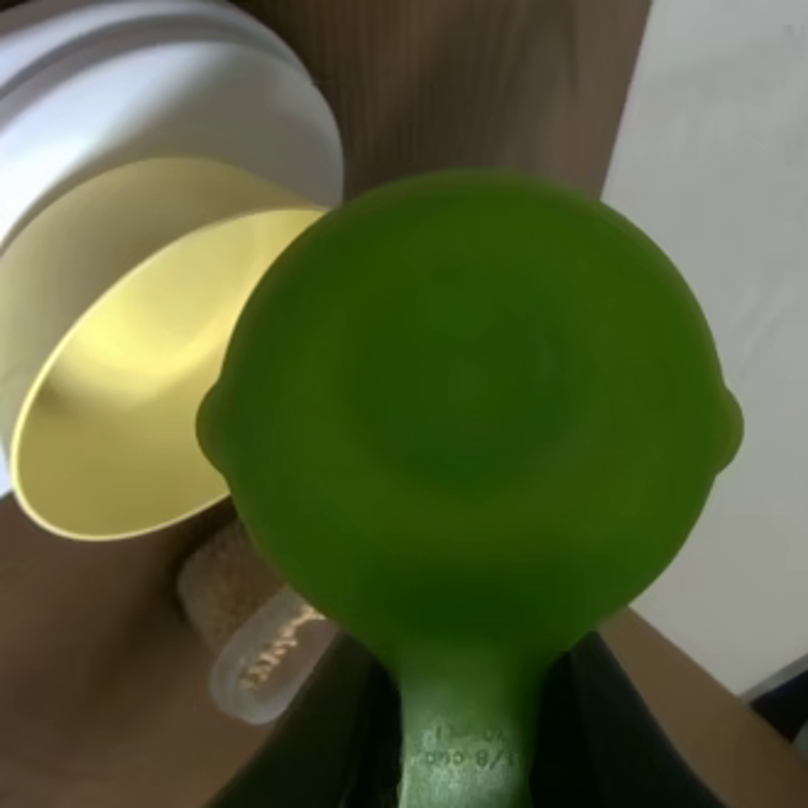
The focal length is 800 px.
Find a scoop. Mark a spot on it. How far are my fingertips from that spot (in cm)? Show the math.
Where the fingertips would meet: at (468, 650), depth ≈ 9.5 cm
Scoop: at (473, 417), depth ≈ 7.2 cm
Forward = object depth − fingertip depth = 7.2 − 9.5 = -2.3 cm
Right of the fingertips ≈ 0.1 cm
Down from the fingertips ≈ -2.9 cm
Distance = √(forward² + right² + down²) = √((-2.3)² + 0.1² + (-2.9)²) = 3.7 cm
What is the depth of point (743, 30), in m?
0.432
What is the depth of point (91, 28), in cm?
19.9
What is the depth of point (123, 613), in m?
0.445
